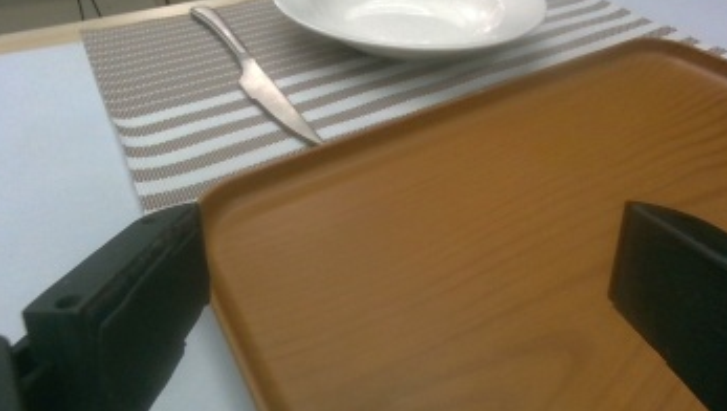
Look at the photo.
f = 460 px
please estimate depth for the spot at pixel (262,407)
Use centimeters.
Looking through the camera, the spot at pixel (262,407) is about 14.4 centimeters away.
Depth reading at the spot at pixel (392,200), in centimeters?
From the look of it, the spot at pixel (392,200) is 22.3 centimeters from the camera.
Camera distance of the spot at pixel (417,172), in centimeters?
From the look of it, the spot at pixel (417,172) is 23.8 centimeters from the camera.
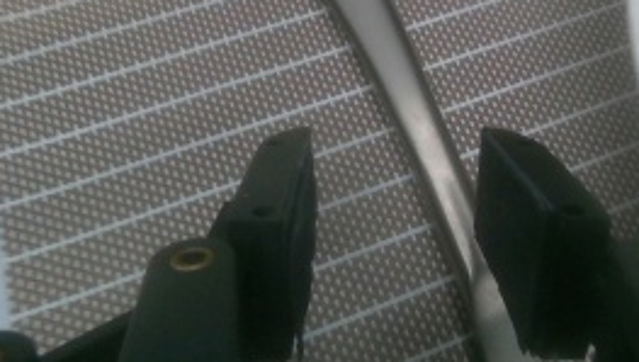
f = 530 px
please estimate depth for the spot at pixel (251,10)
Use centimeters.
Looking through the camera, the spot at pixel (251,10) is about 13.9 centimeters away.
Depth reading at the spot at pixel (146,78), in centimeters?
From the look of it, the spot at pixel (146,78) is 13.3 centimeters from the camera.
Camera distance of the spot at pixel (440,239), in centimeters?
From the look of it, the spot at pixel (440,239) is 12.2 centimeters from the camera.
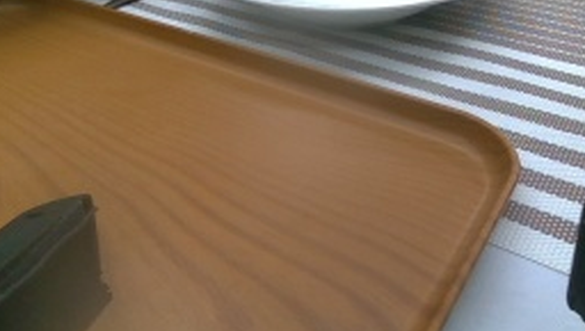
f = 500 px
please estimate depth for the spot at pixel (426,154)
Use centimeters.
Looking through the camera, the spot at pixel (426,154) is about 21.1 centimeters away.
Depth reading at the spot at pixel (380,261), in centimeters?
From the look of it, the spot at pixel (380,261) is 16.9 centimeters from the camera.
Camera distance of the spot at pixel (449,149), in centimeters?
From the look of it, the spot at pixel (449,149) is 21.2 centimeters from the camera.
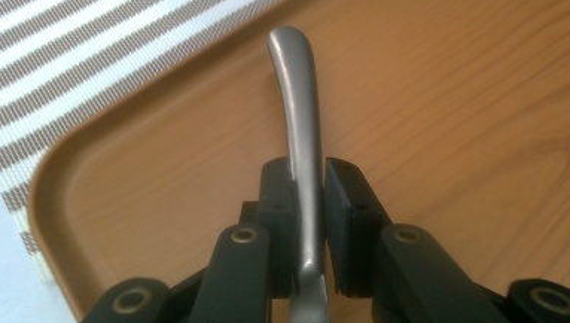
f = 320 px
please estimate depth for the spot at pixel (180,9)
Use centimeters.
Looking through the camera, the spot at pixel (180,9) is about 18.0 centimeters away.
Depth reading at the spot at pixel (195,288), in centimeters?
From the look of it, the spot at pixel (195,288) is 6.5 centimeters from the camera.
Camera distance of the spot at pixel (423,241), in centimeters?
From the look of it, the spot at pixel (423,241) is 6.8 centimeters from the camera.
